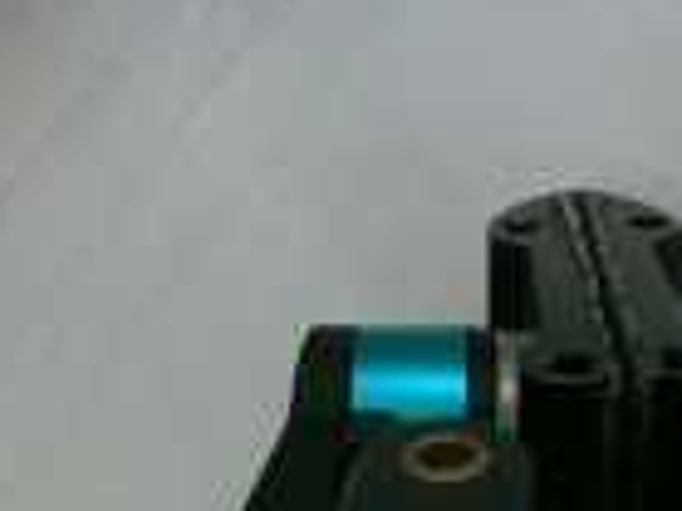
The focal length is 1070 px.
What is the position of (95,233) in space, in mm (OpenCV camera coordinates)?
(-37, -4, 171)

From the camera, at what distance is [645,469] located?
0.074 metres

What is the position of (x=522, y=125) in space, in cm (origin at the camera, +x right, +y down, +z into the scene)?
(2.2, -1.6, 12.9)

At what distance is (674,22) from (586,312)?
53 millimetres

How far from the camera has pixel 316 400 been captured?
0.086 meters

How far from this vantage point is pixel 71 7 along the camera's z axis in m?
0.191

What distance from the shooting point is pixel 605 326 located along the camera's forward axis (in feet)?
0.269

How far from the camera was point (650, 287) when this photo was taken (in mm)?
82

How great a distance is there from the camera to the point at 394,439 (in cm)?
7.4

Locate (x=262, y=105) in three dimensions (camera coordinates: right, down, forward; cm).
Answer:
(-1.1, -2.2, 15.7)

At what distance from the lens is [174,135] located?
0.545ft

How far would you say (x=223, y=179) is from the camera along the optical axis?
15.7cm

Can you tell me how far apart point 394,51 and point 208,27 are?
37 mm

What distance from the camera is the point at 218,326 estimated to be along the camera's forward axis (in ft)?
0.493

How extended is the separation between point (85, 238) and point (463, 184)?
0.068 metres

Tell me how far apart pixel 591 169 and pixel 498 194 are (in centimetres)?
1.2

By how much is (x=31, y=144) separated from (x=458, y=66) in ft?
0.275
